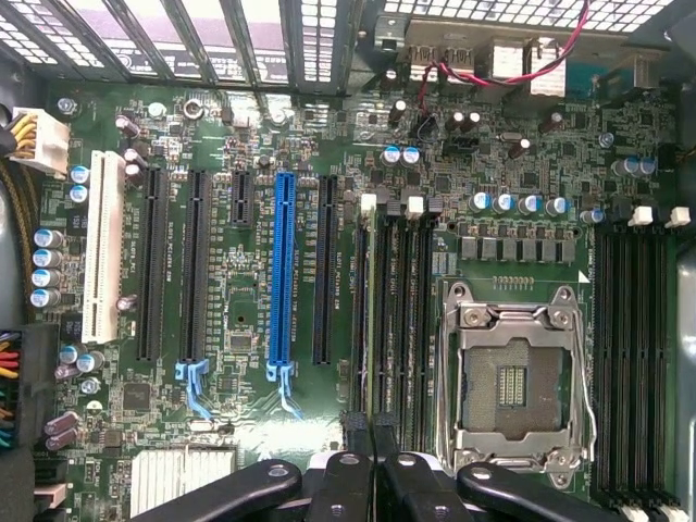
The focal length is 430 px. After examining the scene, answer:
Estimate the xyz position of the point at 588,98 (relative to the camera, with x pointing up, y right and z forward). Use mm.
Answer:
(90, 129, 226)

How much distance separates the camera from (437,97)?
21.9 centimetres

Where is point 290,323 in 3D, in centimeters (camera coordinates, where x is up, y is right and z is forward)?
(-2.8, -2.7, 21.0)

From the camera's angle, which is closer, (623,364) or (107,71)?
(107,71)

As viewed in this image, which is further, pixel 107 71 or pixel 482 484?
pixel 107 71

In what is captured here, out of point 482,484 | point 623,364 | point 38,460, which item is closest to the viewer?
point 482,484

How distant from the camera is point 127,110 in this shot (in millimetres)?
208

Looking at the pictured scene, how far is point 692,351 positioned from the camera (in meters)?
0.22

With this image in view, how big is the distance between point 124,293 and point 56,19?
0.12m

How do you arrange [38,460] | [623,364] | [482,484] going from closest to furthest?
1. [482,484]
2. [38,460]
3. [623,364]

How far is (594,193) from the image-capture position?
225mm

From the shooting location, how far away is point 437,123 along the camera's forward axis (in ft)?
0.72

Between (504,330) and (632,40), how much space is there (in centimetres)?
14.6

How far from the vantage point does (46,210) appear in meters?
0.20

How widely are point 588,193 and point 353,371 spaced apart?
155mm

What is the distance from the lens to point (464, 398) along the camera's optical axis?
0.699 feet

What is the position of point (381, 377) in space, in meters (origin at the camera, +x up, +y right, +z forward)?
(-0.055, 0.017, 0.211)

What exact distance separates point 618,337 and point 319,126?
18.9 cm

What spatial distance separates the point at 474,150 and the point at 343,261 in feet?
0.29

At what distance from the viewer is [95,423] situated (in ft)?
0.66

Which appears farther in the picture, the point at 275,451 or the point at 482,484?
the point at 275,451

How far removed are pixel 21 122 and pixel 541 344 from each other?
0.26 m

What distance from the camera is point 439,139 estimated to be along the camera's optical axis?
220mm
